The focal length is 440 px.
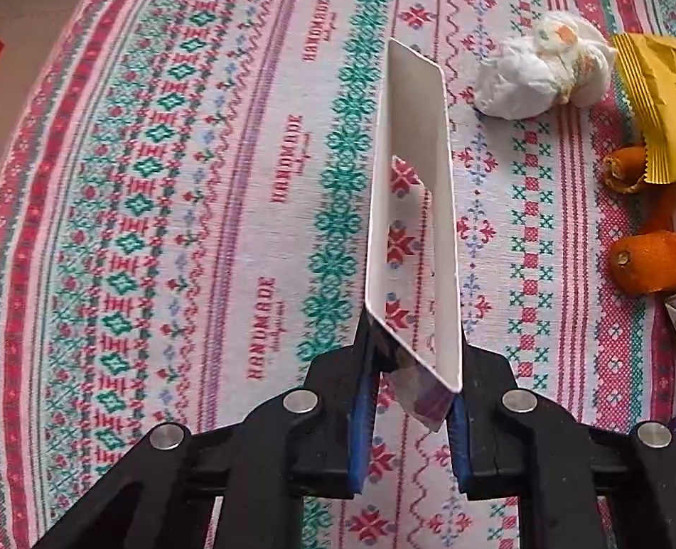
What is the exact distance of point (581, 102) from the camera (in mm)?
158

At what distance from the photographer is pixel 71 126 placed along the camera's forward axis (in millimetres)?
188

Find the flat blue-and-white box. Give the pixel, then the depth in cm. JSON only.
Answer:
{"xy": [415, 202], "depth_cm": 16.4}

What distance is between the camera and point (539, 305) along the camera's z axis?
15.5 cm

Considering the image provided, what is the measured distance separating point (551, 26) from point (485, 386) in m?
0.146

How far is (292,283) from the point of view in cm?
16.5

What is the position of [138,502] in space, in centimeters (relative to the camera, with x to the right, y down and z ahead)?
(-3.4, 3.8, 6.0)

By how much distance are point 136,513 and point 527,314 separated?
145mm

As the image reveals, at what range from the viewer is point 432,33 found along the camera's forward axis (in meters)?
0.176

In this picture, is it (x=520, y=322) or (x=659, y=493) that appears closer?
(x=659, y=493)

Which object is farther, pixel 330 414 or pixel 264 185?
pixel 264 185

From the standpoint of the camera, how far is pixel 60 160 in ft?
0.606

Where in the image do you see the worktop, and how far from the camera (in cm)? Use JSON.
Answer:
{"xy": [248, 138], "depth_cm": 17.7}

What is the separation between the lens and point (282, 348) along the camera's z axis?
0.161 m

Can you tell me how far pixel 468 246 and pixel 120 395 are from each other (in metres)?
0.155

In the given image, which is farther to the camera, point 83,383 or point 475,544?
point 83,383

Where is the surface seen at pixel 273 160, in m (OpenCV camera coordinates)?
(-0.027, -0.046, 0.174)

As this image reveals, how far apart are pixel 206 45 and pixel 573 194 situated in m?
0.186

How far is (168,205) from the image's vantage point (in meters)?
0.175
